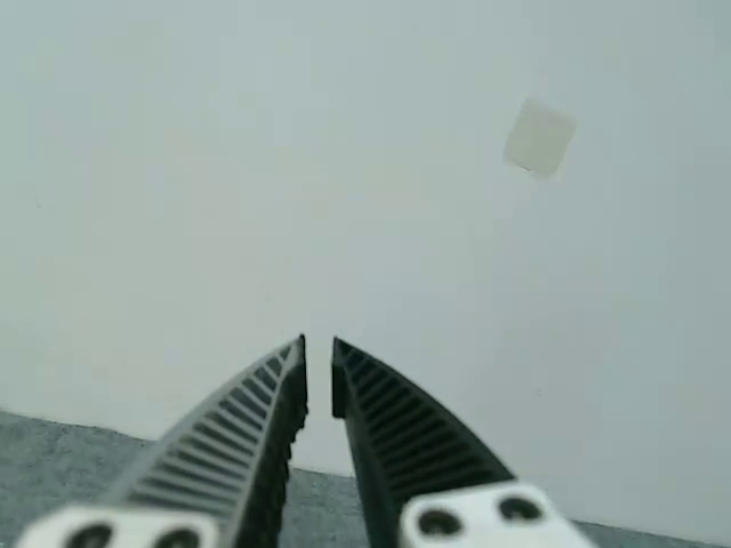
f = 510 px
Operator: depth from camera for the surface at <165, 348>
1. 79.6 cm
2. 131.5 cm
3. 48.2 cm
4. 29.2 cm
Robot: 3. 48.2 cm
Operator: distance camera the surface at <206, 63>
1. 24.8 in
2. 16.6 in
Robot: 2. 16.6 in
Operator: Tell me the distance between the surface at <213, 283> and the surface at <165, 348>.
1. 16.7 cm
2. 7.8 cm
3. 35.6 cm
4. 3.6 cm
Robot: 2. 7.8 cm
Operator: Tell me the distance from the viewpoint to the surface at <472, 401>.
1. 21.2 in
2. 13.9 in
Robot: 1. 21.2 in
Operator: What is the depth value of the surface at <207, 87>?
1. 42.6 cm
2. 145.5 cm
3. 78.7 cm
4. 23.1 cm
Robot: 1. 42.6 cm
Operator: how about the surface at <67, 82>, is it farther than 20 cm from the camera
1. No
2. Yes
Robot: 2. Yes
